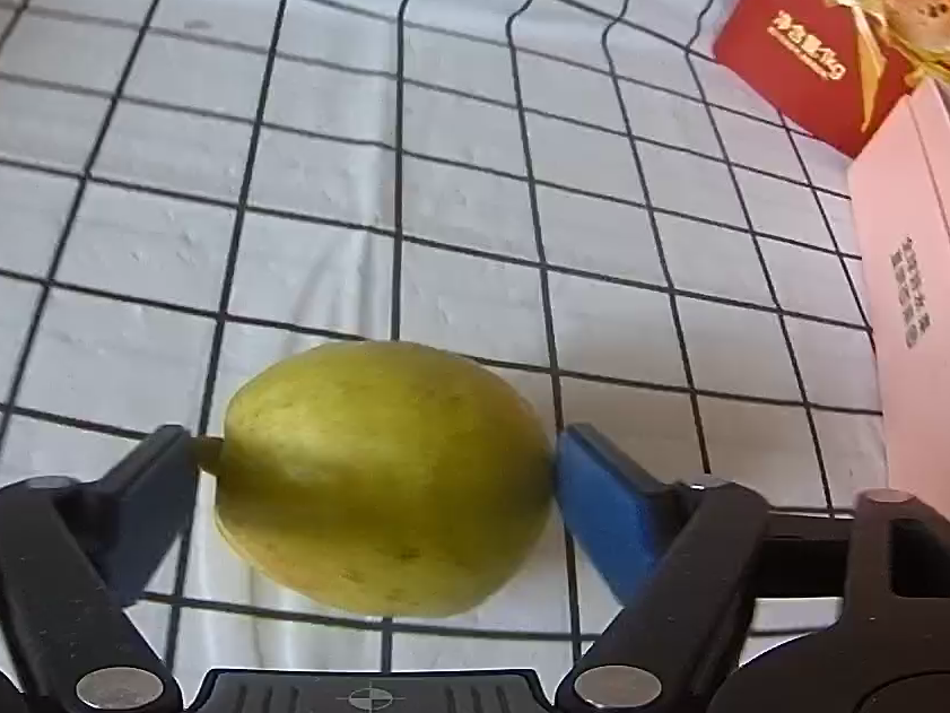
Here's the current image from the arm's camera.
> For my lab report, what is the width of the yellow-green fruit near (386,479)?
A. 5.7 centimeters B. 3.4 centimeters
A.
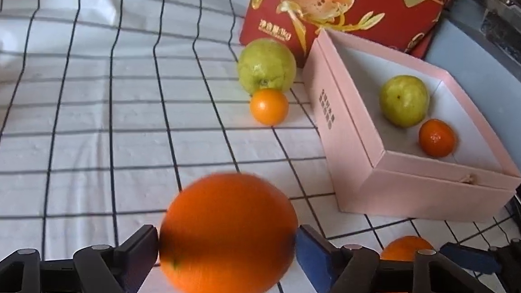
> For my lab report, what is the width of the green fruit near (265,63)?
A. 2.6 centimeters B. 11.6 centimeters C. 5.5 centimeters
C.
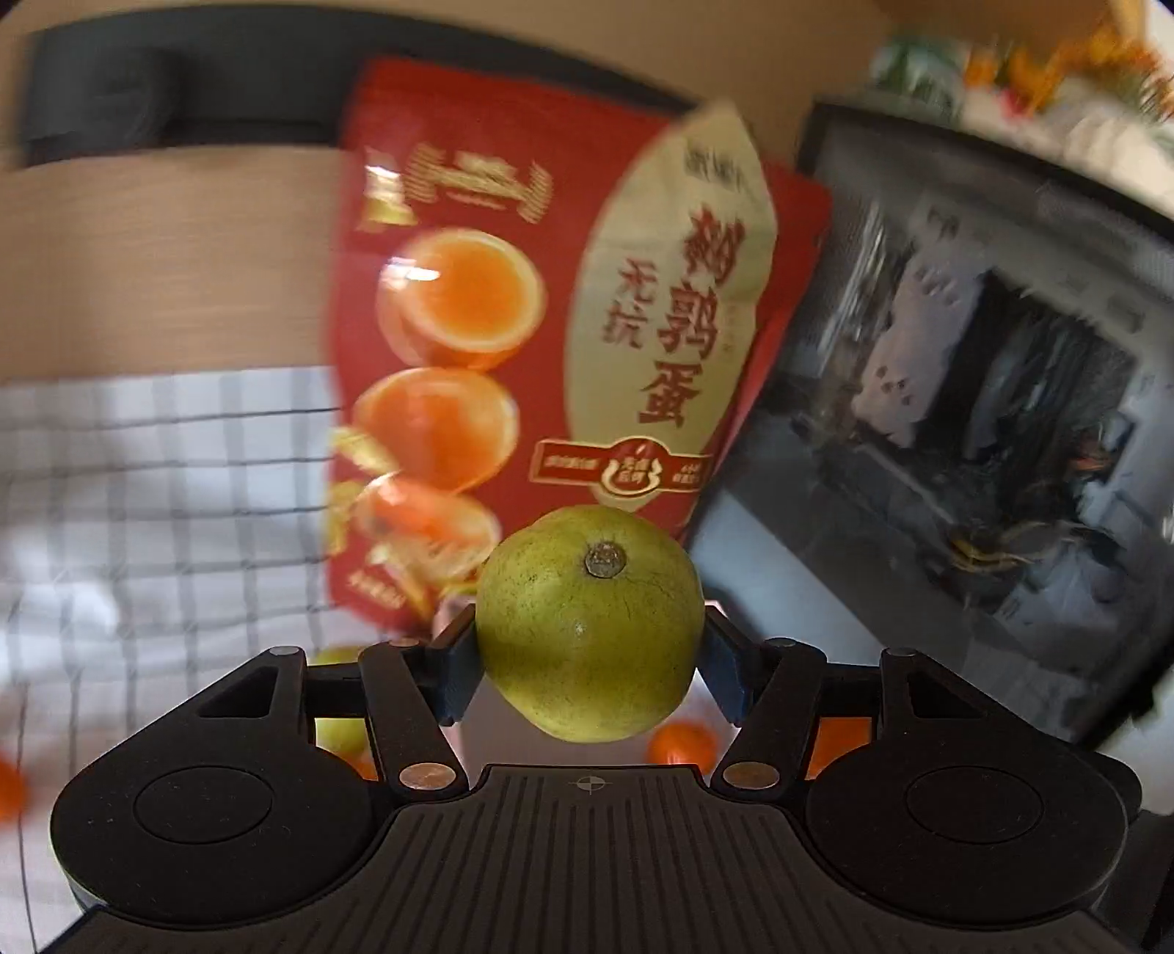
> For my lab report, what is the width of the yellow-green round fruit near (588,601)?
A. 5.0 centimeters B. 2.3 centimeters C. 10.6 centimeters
A.
